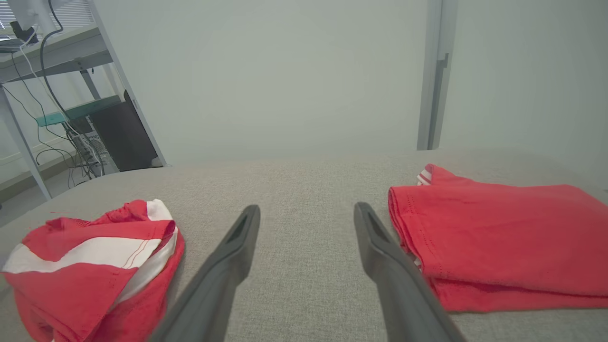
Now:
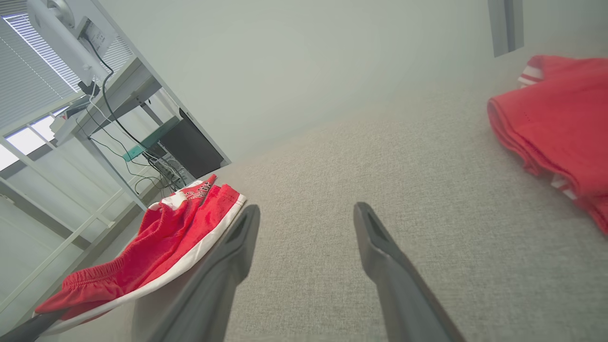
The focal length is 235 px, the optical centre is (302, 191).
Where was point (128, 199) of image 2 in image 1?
[24, 167]
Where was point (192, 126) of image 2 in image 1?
[133, 113]
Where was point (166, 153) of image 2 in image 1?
[92, 130]
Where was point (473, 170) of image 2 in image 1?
hidden
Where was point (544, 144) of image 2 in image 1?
[413, 232]
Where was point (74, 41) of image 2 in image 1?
out of view
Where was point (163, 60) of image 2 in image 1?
[125, 40]
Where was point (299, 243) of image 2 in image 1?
hidden
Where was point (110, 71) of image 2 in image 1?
[59, 27]
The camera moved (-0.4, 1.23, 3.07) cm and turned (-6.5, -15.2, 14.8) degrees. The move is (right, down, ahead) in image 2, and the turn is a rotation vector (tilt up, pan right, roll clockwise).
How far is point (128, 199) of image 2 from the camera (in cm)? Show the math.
Match in image 1: (24, 167)
Lens distortion: too large to triangulate
Depth ~ 242.2 cm
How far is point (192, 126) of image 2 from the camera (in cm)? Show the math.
Match in image 1: (133, 113)
Lens distortion: small
With the camera's turn undone = (133, 113) rotated by (6.5, 15.2, -14.8) degrees = (195, 130)
Shift in y = 130 - 126 = 4 px, too small to triangulate
Depth ~ 179.2 cm
